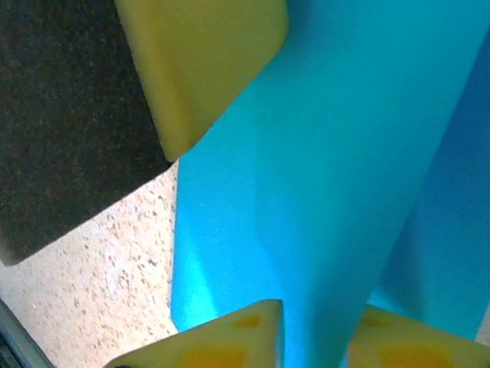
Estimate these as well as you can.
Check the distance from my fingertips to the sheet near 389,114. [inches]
1.9 in

